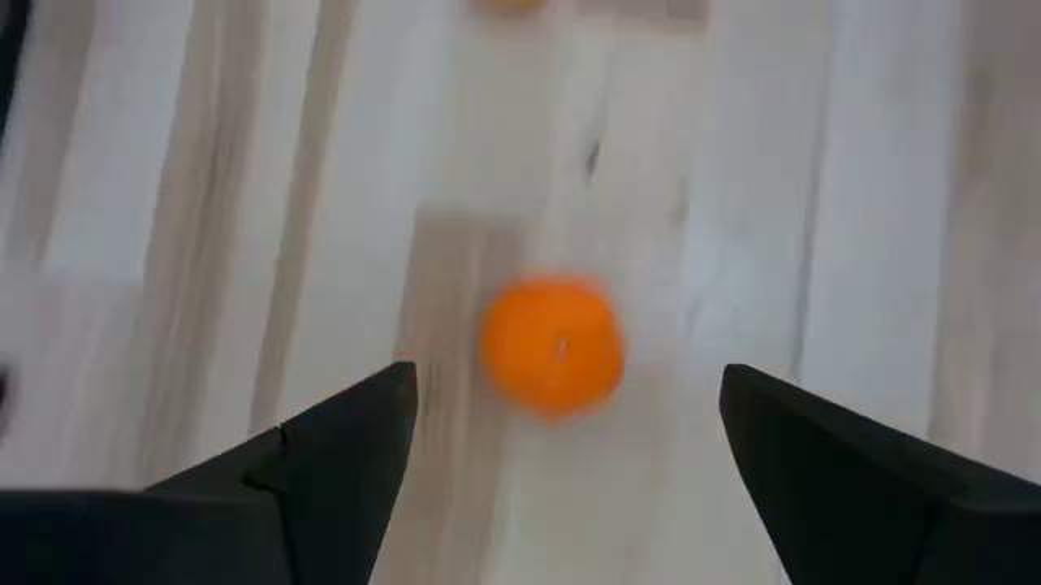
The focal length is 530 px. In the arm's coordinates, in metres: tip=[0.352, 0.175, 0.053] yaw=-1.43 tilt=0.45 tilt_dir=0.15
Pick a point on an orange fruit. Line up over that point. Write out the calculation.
Orange fruit: at (550, 332)
Spot straight below the gripper: (562, 377)
Offset right in the image ≈ -0.003 m
Offset up in the image ≈ 0.013 m
Image right, in the arm's axes = (cos(yaw), sin(yaw)) = (cos(-1.43), sin(-1.43)) = (0.140, -0.990)
Image up, in the arm's axes = (-sin(yaw), cos(yaw)) = (0.990, 0.140)
Move = offset right × image right + offset up × image up = -0.003 × (0.140, -0.990) + 0.013 × (0.990, 0.140) = (0.012, 0.005) m
Target = tip + move = (0.352, 0.175) + (0.012, 0.005) = (0.364, 0.180) m
Length of the move = √(0.012² + 0.005²) = 0.013 m
Lined up before the move (within 0.02 m)? 0.013 < 0.02, so yes
